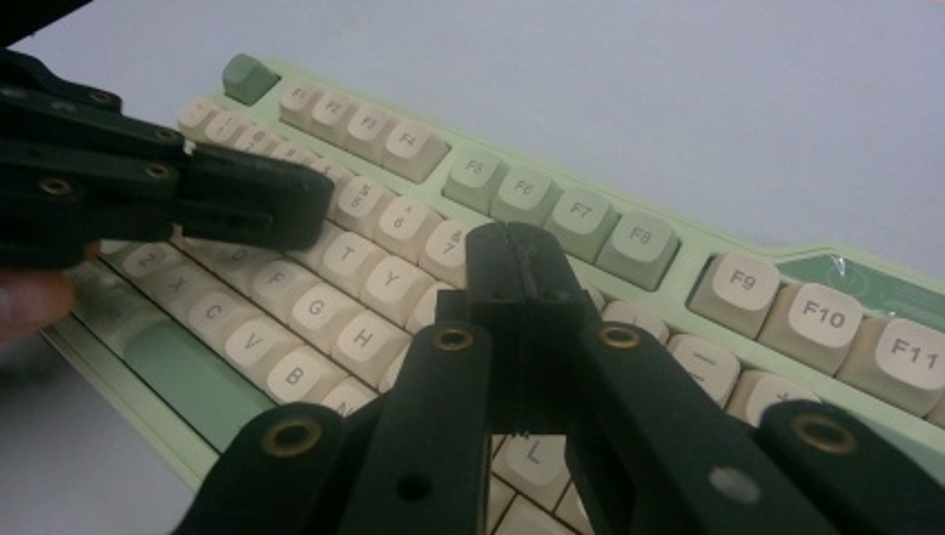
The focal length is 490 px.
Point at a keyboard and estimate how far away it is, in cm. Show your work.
Location: (215, 331)
Edge pixels: (72, 271), (896, 266)
Apparent size = sqrt((896 - 72)**2 + (271 - 266)**2) = 824 px
True size ~ 25.7 cm
Distance = focal length * true size / apparent size = 490 * 25.7 / 824 = 15.3 cm
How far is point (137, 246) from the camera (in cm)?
16.9
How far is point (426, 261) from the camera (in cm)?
14.8
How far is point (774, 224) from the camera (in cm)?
17.9
